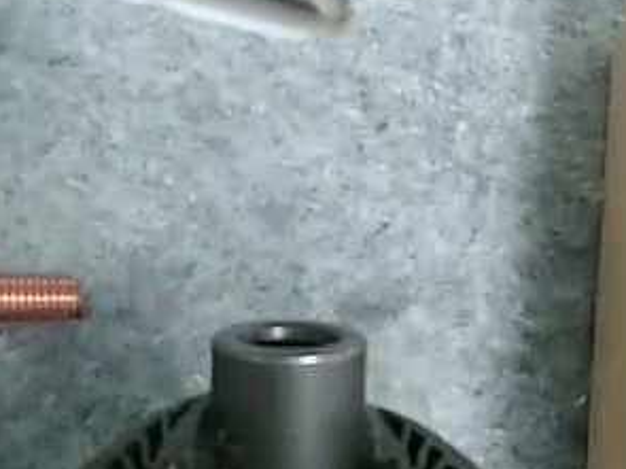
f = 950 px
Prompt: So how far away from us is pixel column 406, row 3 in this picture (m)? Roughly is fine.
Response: 0.26 metres

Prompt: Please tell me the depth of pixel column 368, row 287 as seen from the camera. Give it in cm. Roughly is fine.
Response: 21 centimetres

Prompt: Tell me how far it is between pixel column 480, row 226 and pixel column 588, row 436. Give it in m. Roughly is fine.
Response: 0.05 metres

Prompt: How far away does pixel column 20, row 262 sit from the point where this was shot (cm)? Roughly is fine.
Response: 19 centimetres

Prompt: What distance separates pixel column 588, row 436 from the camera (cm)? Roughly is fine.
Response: 20 centimetres

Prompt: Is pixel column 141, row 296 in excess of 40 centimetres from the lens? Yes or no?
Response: no

